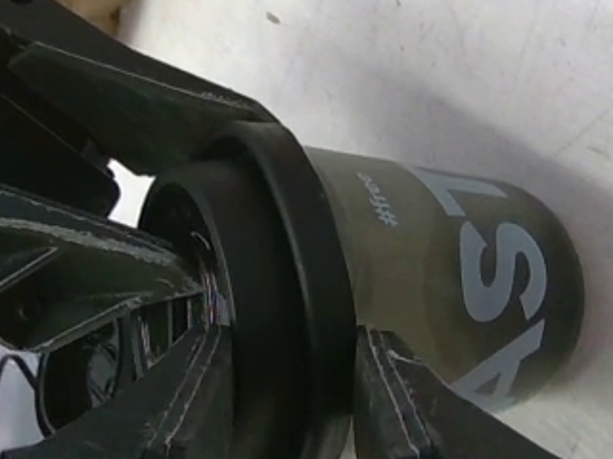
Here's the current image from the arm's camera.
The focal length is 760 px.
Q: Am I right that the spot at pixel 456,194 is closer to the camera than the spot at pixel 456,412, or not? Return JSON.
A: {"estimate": false}
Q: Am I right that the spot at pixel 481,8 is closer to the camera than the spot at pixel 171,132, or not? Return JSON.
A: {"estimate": false}
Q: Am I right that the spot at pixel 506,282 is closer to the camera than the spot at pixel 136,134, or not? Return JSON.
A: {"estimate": true}
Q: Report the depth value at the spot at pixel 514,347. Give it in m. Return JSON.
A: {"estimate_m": 0.183}
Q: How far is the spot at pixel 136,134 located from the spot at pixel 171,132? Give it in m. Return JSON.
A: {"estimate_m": 0.015}
